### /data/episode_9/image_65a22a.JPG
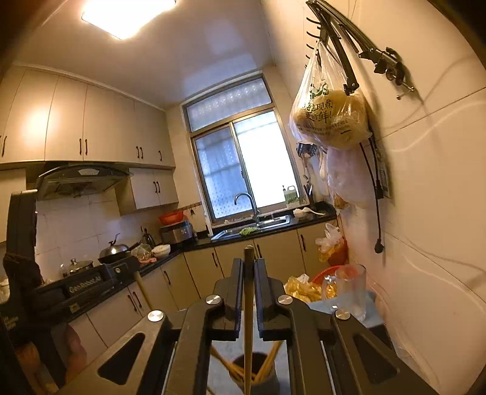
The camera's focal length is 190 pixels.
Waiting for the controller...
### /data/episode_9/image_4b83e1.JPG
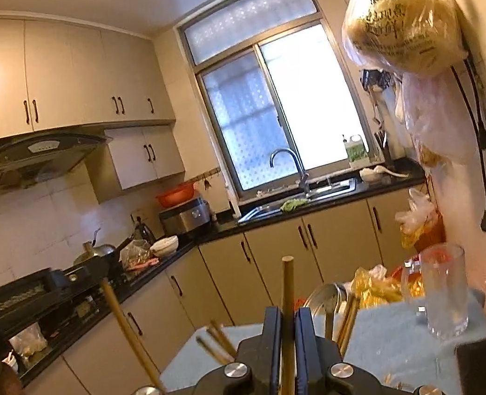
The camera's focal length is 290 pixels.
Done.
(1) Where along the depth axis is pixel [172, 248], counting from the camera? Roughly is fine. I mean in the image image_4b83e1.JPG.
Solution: 166 cm
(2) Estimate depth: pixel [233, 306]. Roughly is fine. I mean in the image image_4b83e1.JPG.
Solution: 189 cm
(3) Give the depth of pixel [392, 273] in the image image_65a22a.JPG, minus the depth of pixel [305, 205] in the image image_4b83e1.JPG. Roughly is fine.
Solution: -109 cm
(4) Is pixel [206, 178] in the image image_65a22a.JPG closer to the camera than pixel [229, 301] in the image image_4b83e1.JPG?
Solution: nope
